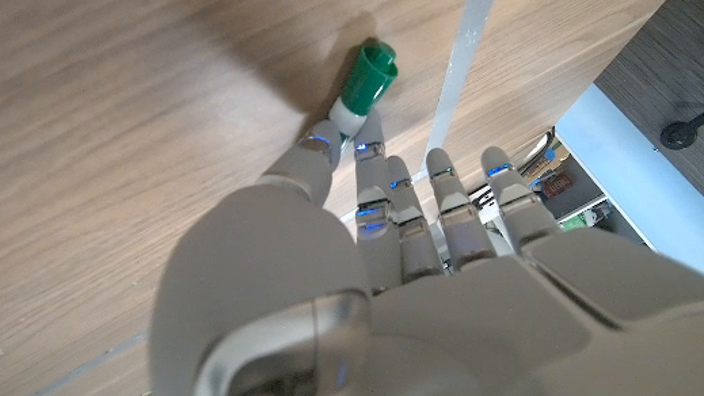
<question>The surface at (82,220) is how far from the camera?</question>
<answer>Roughly 0.131 metres.</answer>
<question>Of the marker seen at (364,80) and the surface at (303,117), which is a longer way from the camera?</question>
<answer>The surface at (303,117) is further away.</answer>
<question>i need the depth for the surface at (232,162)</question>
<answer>Approximately 0.149 metres.</answer>
